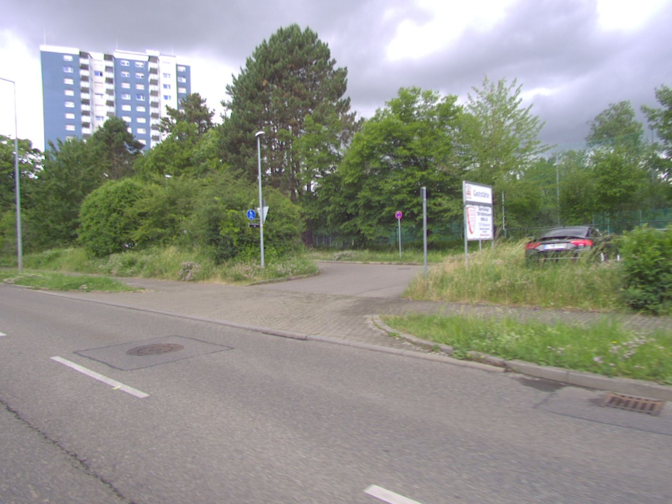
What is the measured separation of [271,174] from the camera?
4222 cm

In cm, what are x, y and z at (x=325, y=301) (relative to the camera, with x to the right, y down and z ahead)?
(-29, 134, 1268)

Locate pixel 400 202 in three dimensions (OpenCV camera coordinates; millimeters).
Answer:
(4167, -3097, 29836)

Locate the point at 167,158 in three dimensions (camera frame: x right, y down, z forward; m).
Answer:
(-18.28, -9.85, 49.25)

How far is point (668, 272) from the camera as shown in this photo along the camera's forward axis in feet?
28.8

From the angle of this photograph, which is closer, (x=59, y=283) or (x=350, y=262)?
(x=59, y=283)

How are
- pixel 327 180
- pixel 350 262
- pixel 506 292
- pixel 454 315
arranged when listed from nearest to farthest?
pixel 454 315
pixel 506 292
pixel 350 262
pixel 327 180

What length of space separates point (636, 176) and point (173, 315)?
930 inches

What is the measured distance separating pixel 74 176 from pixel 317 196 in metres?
21.7

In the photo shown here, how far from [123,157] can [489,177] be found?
5145cm

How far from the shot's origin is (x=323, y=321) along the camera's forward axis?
9500 mm

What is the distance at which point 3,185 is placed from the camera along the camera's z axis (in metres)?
44.3

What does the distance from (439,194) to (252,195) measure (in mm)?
12400

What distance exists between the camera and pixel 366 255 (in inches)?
1174

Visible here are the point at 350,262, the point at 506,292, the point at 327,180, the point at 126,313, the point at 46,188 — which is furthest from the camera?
the point at 46,188

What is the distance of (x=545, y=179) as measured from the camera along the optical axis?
2541cm

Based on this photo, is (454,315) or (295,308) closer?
(454,315)

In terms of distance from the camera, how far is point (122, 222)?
2764 cm

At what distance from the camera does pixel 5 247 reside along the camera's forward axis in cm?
4045

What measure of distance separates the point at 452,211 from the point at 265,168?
14816mm

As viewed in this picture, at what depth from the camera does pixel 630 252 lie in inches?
367

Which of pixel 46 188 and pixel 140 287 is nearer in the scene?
pixel 140 287

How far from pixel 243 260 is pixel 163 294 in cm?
481
